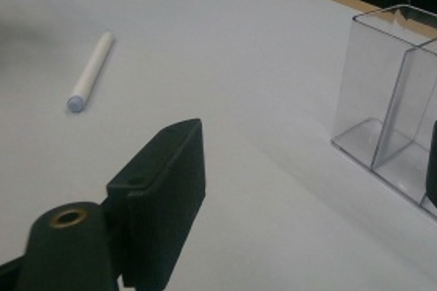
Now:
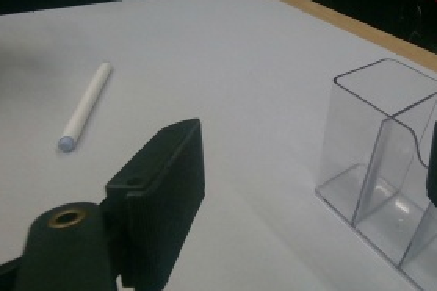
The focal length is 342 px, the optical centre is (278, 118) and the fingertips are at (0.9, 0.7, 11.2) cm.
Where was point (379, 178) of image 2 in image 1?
[394, 128]
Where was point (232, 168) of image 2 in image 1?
[244, 124]
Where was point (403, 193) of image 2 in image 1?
[418, 142]
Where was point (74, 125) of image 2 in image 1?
[82, 87]
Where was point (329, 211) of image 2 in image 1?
[346, 160]
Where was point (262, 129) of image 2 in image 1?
[270, 90]
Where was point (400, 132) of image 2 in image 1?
[424, 59]
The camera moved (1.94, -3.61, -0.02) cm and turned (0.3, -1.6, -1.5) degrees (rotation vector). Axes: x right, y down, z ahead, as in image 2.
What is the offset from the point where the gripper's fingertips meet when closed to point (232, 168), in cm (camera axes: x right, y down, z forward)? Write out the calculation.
Same point in image 1: (244, 124)
Lens distortion: small
Without the rotation = (244, 124) rotated by (-0.3, 1.6, 1.5) degrees = (253, 125)
Shift in y = 125 - 168 = -43 px
Pixels from centre = 125 - 118 = 7 px
Depth = (focal length * move down - pixels from centre * move ahead) / shift = (342 * (-3.61) - 7 * (-0.02)) / (-43) = (-1234.62 - (-0.14)) / (-43) = -1234.48 / (-43) = 28.7 cm
Right of the camera = (x - centre x) * depth / focal length = (232 - 278) * 28.7 / 342 = -3.9 cm
Down from the camera = (y - centre y) * depth / focal length = (168 - 118) * 28.7 / 342 = 4.2 cm
From the fingertips = (right, down, depth) - fingertips = (-3.9, 4.2, 28.7) - (0.9, 0.7, 11.2) = (-4.8, 3.5, 17.5) cm
Would the fingertips close on that exact spot? no
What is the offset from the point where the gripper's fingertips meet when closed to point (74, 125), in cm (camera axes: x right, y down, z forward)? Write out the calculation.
Same point in image 1: (82, 87)
Lens distortion: small
Without the rotation = (82, 87) rotated by (-0.3, 1.6, 1.5) degrees = (95, 84)
Shift in y = 84 - 125 = -41 px
Pixels from centre = 84 - 118 = -34 px
Depth = (focal length * move down - pixels from centre * move ahead) / shift = (342 * (-3.61) - (-34) * (-0.02)) / (-41) = (-1234.62 - 0.68) / (-41) = -1235.3 / (-41) = 30.1 cm
Right of the camera ~ -18.2 cm
Down from the camera ~ 0.7 cm
From the fingertips = (right, down, depth) - fingertips = (-18.2, 0.7, 30.1) - (0.9, 0.7, 11.2) = (-19.1, 0.0, 18.9) cm
Would the fingertips close on that exact spot? no
